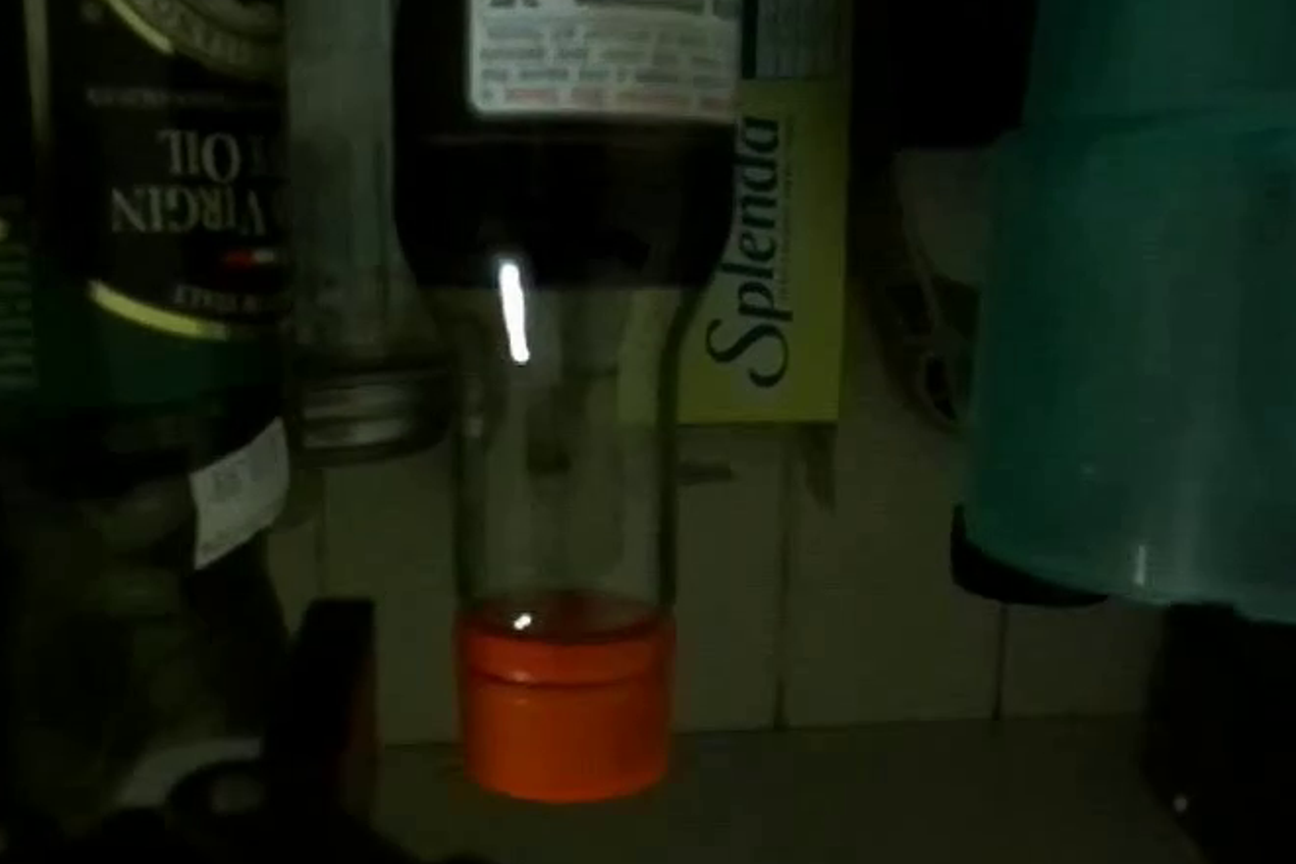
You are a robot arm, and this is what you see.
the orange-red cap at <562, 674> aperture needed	30 mm
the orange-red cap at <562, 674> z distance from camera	197 mm
